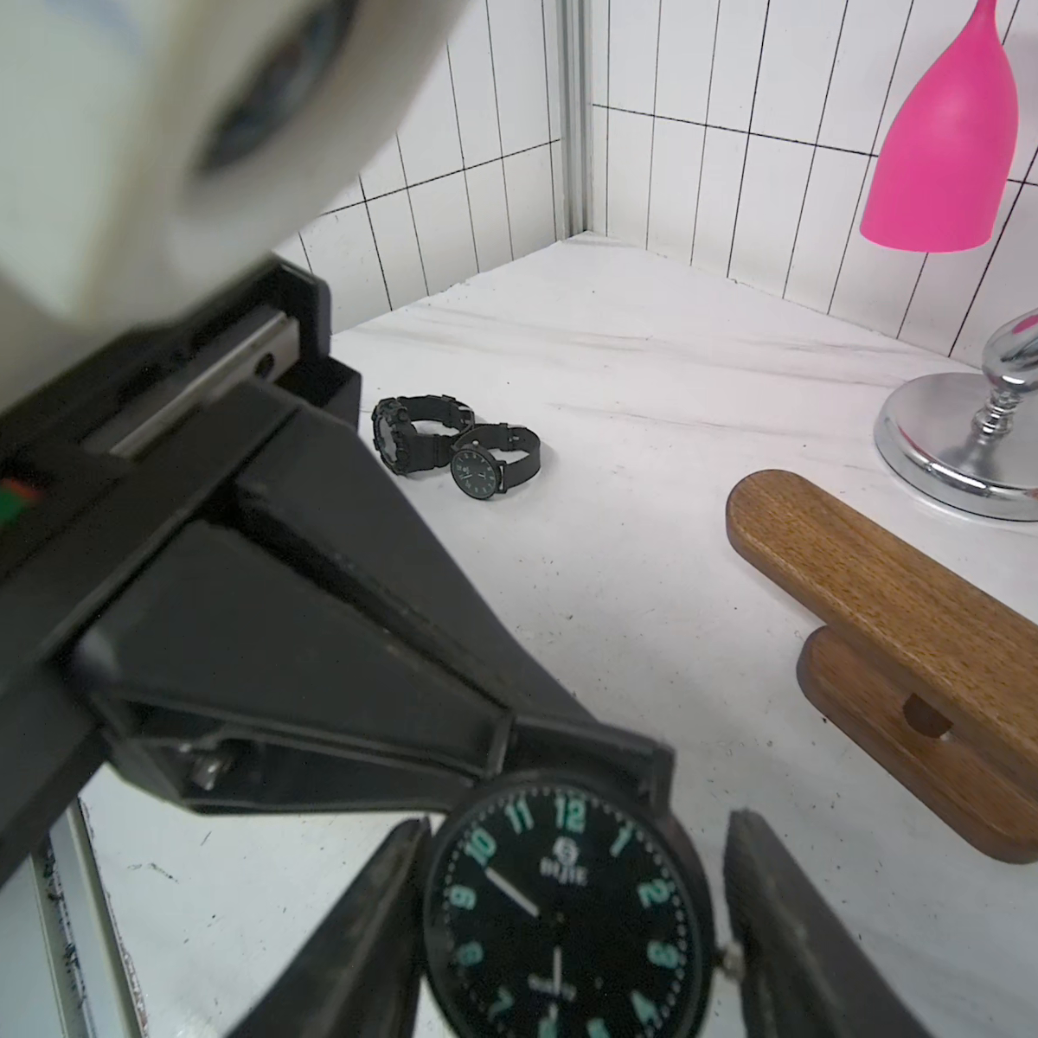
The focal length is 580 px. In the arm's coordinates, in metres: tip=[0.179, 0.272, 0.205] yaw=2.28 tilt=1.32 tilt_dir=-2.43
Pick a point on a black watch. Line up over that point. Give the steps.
Black watch: at (563, 908)
Going straight down, the gripper lands: below the image
Error right in the image ≈ -0.002 m
Error up in the image ≈ -0.014 m (measured parallel to the ground, though from here the point appears above the landing spot)
Image right, in the arm's axes = (cos(yaw), sin(yaw)) = (cos(2.28), sin(2.28)) = (-0.651, 0.759)
Image up, in the arm's axes = (-sin(yaw), cos(yaw)) = (-0.759, -0.651)
Move = error right * image right + error up * image up = -0.002 * (-0.651, 0.759) + (-0.014) * (-0.759, -0.651) = (0.012, 0.008) m
Target = tip + move = (0.179, 0.272) + (0.012, 0.008) = (0.191, 0.280) m
Distance to move = sqrt(0.012^2 + 0.008^2) = 0.014 m
Already lined up (within 0.02 m)? 0.014 < 0.02, so yes
